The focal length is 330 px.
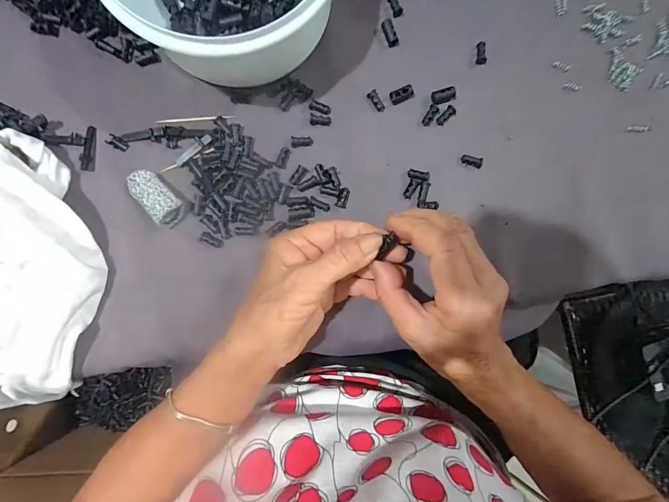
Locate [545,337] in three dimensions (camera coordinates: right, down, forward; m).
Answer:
(0.498, 0.205, 0.778)

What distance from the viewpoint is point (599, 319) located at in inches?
17.60

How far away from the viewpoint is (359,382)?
0.314 meters

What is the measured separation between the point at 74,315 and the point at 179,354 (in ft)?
0.266

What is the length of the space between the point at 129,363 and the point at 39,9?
0.283 m

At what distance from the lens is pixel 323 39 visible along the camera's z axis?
265 mm

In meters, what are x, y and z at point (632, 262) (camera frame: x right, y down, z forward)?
(0.252, 0.010, 0.278)

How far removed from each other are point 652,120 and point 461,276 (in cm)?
25.0

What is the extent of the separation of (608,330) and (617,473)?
26.1 cm

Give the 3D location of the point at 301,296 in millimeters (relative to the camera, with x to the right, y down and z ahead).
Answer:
(-20, 27, 200)

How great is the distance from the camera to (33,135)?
0.826 feet

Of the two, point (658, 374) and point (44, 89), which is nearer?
point (44, 89)

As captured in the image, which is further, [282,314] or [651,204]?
[651,204]

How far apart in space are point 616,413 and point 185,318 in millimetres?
564

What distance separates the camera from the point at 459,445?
25.0 cm

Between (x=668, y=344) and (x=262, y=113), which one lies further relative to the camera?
(x=668, y=344)

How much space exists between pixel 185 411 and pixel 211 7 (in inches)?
11.35

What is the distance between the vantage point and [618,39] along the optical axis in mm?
276

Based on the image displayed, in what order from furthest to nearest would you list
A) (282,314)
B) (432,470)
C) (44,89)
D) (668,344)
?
1. (668,344)
2. (44,89)
3. (432,470)
4. (282,314)

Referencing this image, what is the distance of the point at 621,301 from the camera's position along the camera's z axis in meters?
0.440

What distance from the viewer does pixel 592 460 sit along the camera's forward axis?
0.803 ft

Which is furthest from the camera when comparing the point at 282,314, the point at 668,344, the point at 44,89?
the point at 668,344

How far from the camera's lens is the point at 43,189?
9.59 inches
